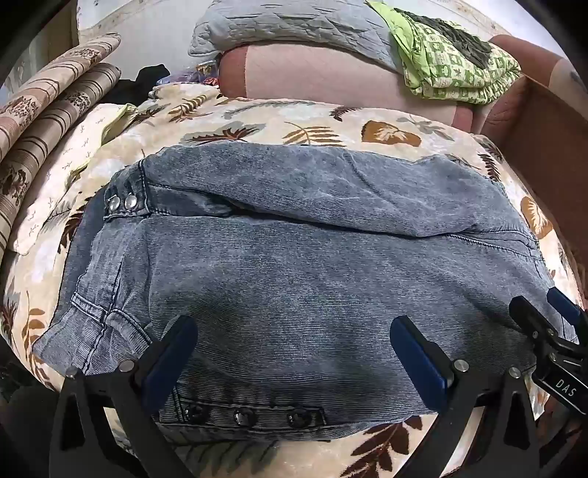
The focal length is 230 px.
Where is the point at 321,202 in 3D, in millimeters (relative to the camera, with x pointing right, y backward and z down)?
(24, -190, -43)

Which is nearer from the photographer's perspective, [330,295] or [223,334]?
[223,334]

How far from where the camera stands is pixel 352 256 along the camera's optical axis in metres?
0.180

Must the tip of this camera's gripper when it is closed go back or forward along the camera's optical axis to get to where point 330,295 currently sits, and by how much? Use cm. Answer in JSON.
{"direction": "forward", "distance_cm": 2.6}

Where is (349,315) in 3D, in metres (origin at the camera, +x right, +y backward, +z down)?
(0.038, -0.145, 0.042)

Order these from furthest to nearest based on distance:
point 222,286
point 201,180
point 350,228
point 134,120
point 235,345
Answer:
point 134,120, point 350,228, point 201,180, point 222,286, point 235,345

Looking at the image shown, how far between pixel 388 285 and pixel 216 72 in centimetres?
70.4

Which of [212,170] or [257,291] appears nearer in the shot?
[257,291]

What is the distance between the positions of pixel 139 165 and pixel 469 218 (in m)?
0.363

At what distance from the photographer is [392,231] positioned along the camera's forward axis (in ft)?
0.637

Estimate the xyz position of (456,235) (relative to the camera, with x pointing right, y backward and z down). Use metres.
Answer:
(0.180, -0.201, -0.019)

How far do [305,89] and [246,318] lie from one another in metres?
0.597

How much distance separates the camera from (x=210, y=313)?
13.4 cm

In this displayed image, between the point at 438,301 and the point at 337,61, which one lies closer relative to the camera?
the point at 438,301

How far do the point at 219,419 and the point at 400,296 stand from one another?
0.497 feet

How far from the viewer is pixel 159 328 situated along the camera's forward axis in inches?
4.77

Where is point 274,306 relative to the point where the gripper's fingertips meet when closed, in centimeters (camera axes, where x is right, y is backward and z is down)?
(-1.2, -1.6, 0.1)

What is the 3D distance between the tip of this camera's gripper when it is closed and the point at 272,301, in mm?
22

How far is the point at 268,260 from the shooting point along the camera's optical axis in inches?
6.58

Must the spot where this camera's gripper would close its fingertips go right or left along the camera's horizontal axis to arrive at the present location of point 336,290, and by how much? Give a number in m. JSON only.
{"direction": "right", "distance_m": 0.031}

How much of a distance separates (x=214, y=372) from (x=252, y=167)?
0.158 meters

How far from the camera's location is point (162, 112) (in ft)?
1.354

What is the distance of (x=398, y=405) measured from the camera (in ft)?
0.351

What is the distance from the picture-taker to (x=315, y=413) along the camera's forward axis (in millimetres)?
106

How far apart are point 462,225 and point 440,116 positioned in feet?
1.692

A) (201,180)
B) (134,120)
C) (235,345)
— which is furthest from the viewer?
(134,120)

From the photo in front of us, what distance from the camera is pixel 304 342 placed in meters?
0.134
